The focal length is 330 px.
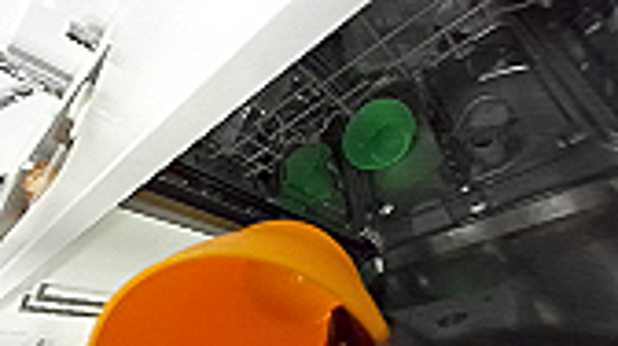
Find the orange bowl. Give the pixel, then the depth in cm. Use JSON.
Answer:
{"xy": [240, 288], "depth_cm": 15.6}

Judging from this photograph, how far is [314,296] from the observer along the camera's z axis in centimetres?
16.2

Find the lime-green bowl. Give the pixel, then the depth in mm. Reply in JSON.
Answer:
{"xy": [380, 134], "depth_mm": 723}

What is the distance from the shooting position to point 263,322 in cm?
15.4

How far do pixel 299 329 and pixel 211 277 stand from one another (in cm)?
4.9

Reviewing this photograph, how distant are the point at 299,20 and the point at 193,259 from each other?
13.0cm

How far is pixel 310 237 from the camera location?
122mm

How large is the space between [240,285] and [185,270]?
0.037 m

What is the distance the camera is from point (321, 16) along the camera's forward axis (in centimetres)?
17.2

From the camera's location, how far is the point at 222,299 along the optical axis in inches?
5.80

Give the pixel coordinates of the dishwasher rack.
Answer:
(373,71)

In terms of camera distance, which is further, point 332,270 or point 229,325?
point 229,325

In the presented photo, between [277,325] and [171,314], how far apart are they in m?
0.050

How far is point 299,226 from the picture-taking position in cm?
13.0

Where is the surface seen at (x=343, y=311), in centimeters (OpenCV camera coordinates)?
(1.1, 4.1, 9.9)

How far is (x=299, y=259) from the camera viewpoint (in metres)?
0.098

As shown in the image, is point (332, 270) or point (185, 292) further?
point (185, 292)

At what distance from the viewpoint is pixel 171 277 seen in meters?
0.121

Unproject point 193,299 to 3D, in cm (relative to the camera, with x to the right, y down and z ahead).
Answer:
(-4.7, 5.2, 13.5)
